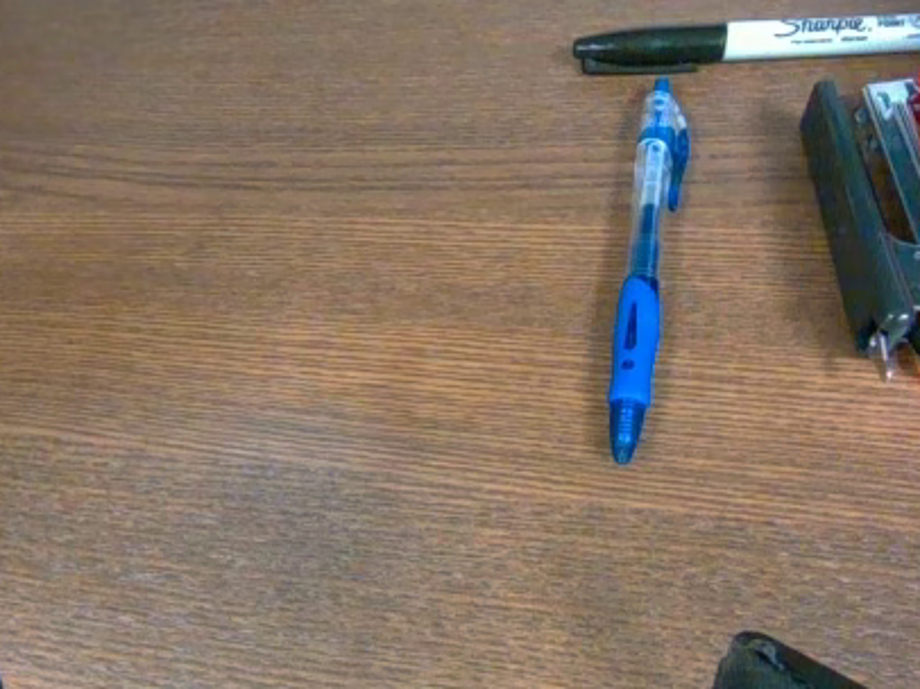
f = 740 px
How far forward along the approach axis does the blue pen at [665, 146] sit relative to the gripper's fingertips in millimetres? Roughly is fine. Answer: approx. 177 mm
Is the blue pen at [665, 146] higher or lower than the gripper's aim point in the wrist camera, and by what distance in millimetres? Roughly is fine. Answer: 45 mm up
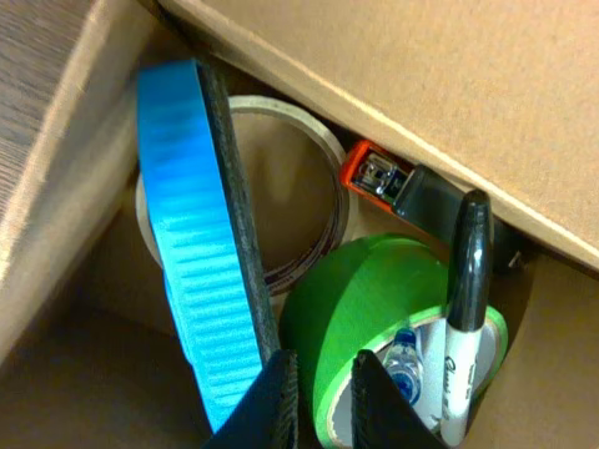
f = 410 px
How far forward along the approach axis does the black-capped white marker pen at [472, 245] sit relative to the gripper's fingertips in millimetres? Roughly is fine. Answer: approx. 34 mm
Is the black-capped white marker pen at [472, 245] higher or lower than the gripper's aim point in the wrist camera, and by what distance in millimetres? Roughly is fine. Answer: 14 mm up
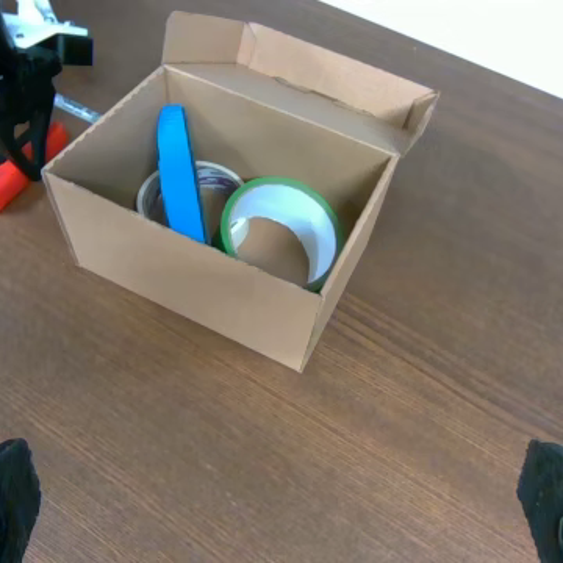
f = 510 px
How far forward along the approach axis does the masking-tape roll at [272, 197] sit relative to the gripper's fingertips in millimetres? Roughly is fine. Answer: approx. 296 mm
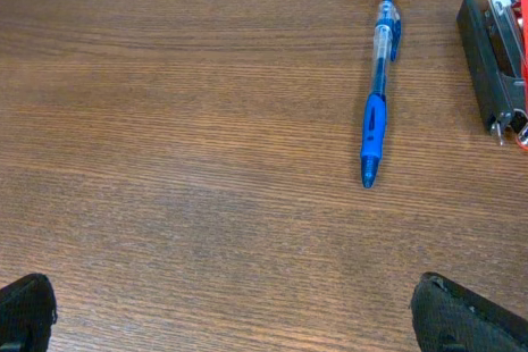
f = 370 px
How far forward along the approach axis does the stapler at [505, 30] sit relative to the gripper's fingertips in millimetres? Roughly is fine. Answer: approx. 147 mm
